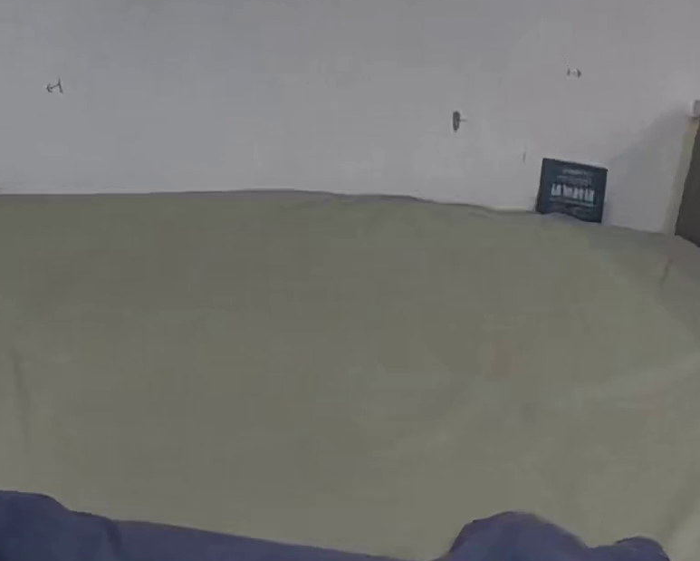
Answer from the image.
please estimate depth for the point at (215, 167)
I need it in metres.
1.198
please estimate depth for the point at (94, 476)
I need it in metres.
0.324
please estimate depth for the point at (171, 290)
I need it in metres.
0.611
please estimate depth for the point at (244, 28)
I need it in metres.
1.080
please estimate depth for the point at (23, 398)
I need it in metres.
0.394
please estimate depth for the point at (46, 280)
I need it in metres.
0.627
I'm checking: the point at (187, 111) further than 2 m from the camera? Yes or no?
no
What is the direct line distance between the point at (187, 111) and the point at (215, 167), in metres?
0.150
